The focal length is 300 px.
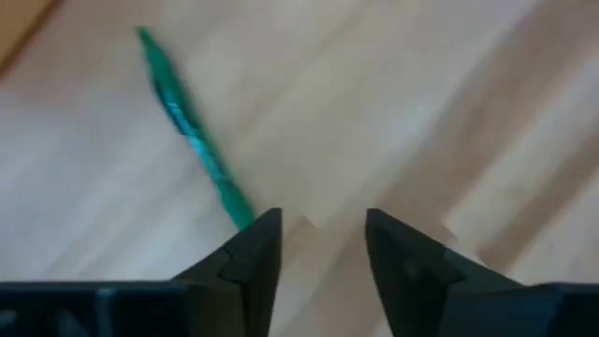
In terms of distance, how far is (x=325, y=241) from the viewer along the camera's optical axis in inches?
6.33

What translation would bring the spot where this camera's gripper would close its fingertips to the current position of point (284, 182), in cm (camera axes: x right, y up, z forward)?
(-1.9, 1.3, 5.3)

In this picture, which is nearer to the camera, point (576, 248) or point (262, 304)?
point (262, 304)

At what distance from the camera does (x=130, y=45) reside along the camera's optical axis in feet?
0.545

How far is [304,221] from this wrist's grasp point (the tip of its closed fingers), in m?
0.053

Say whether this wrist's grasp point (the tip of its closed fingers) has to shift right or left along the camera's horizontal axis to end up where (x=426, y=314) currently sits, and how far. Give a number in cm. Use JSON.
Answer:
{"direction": "right", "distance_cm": 1.7}

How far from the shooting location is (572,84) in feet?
0.552

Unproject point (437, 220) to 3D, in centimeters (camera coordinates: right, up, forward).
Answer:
(7.3, -2.7, 16.2)

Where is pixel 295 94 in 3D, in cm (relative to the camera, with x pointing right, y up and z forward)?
(-0.3, 4.2, 16.6)

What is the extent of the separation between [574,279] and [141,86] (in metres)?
0.256

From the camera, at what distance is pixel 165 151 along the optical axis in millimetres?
163

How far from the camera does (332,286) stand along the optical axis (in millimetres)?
159

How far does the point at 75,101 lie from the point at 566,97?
0.892ft

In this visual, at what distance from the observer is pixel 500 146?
0.165 meters

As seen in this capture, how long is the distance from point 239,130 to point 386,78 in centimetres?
8.6

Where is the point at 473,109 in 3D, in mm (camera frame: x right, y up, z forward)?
(95, 34, 167)

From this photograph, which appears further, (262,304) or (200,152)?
(200,152)

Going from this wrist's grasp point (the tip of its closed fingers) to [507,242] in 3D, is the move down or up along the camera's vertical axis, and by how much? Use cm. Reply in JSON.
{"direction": "down", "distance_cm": 2.0}

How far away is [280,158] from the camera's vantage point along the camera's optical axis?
0.163 meters

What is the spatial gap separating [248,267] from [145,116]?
13.4 cm

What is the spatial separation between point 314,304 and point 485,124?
0.135m

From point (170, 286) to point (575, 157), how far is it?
0.697ft

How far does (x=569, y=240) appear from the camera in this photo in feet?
0.533

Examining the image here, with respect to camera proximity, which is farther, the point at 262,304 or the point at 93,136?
the point at 93,136

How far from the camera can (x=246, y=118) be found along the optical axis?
16.4 cm
